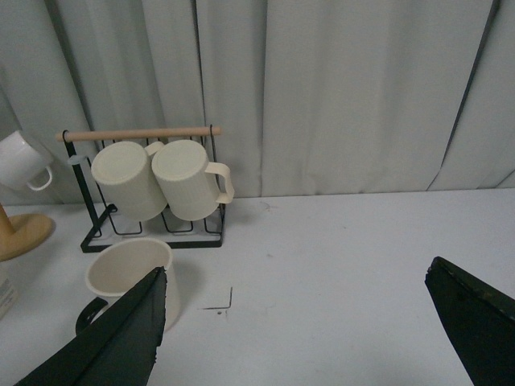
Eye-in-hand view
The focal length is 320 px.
If the gripper moves 20 inches in the direction it points, is it still short of the small white mug near (x=121, y=168), or not? No
Distance, please: fingertips to the cup near (x=183, y=169). Around 12.8 inches
